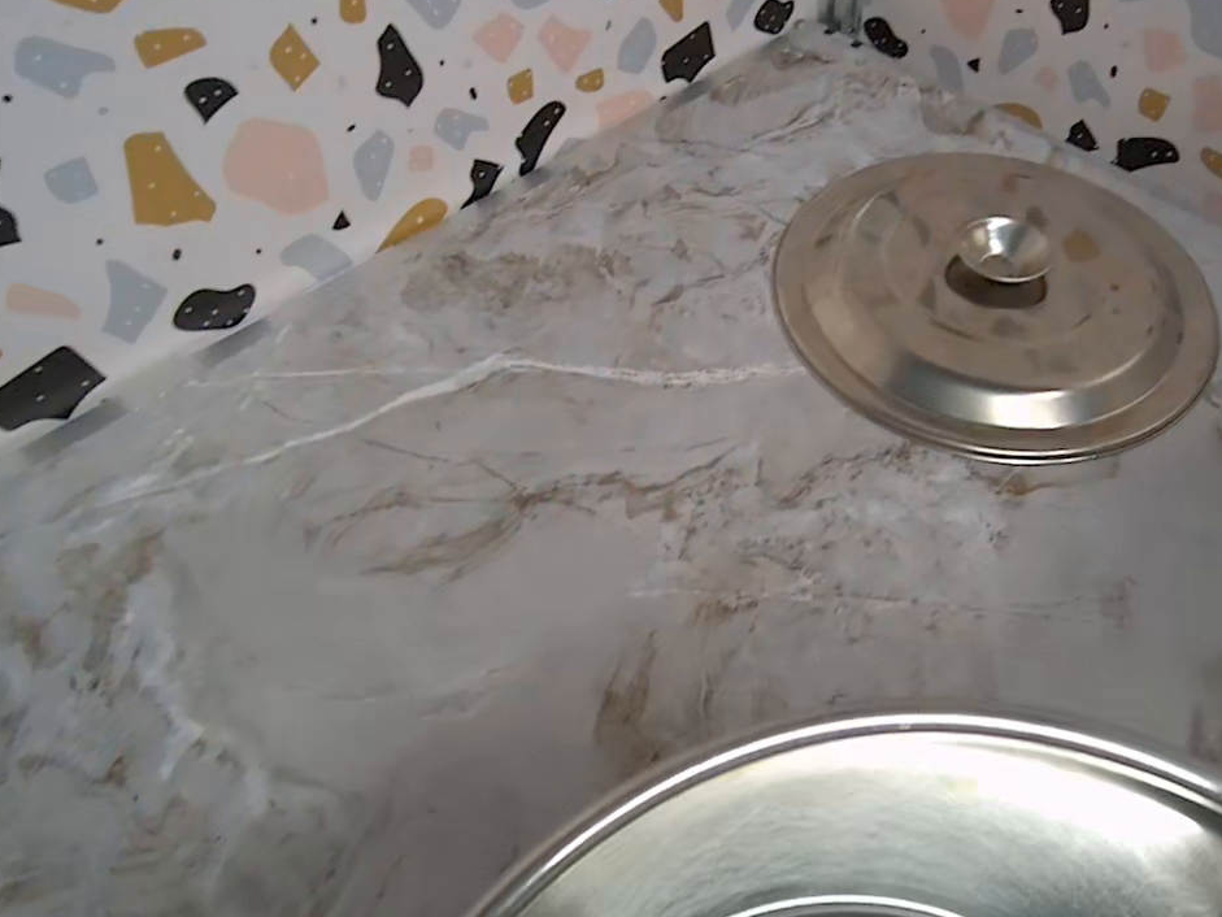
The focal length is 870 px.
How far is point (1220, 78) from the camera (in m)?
0.589
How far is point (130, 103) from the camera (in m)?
0.437
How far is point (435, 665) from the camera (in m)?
0.389
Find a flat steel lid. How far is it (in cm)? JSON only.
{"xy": [994, 314], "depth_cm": 49.7}
